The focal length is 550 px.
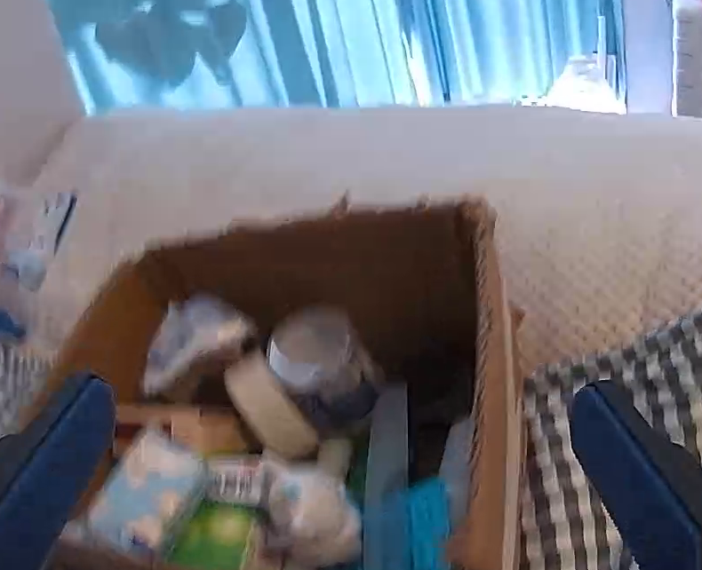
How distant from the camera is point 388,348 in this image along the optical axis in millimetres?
300

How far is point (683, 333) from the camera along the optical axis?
10.72 inches

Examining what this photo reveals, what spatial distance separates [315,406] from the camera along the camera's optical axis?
0.265 metres

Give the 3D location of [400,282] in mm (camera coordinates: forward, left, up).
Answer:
(282, -25, 1)

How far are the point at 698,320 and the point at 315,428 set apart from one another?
0.222m

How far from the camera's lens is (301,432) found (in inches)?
10.34

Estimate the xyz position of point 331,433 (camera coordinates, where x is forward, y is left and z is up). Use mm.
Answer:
(272, 9, -76)

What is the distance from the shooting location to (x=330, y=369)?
26.2cm

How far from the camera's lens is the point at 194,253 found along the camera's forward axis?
0.970 feet

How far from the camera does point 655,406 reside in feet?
0.869

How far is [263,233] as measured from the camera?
0.282 m
